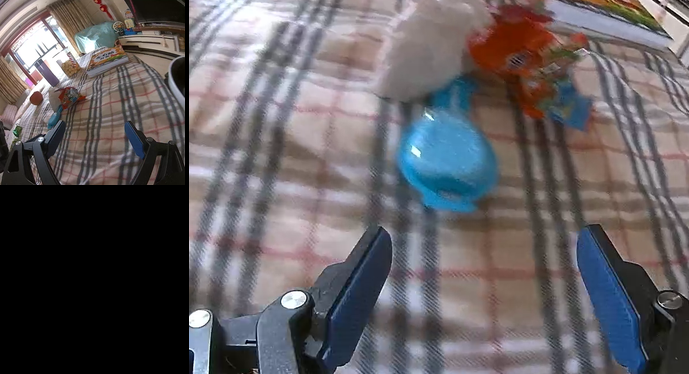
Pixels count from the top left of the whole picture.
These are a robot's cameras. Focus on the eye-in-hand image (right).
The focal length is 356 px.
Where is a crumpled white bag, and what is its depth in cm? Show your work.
Position in the image: (429, 38)
Edge pixels: (394, 18), (468, 50)
Size in the image = √((468 − 394)² + (50 − 18)²) = 81 px
Actual size ≈ 4.4 cm
Depth = focal length × actual size / size in the image = 356 × 4.4 / 81 = 19.3 cm
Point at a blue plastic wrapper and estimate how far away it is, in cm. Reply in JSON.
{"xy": [448, 165], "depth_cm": 15.4}
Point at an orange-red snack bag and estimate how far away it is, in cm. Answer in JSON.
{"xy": [527, 62], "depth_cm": 20.1}
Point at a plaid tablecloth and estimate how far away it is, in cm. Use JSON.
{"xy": [210, 119], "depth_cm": 14.7}
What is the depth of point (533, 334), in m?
0.14
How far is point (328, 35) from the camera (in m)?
0.21
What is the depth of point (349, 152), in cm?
16.3
